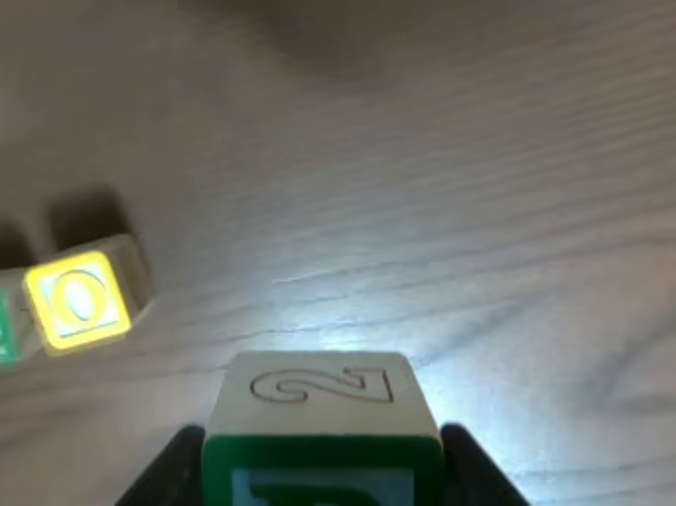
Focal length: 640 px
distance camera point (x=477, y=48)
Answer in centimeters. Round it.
about 23 cm
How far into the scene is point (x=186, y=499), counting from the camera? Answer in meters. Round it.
about 0.08 m
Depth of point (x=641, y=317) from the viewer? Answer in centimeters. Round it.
about 25 cm
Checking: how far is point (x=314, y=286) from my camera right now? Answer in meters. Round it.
about 0.24 m
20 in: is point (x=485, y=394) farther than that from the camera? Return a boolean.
false
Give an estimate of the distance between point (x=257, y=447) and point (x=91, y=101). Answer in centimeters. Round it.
about 19 cm
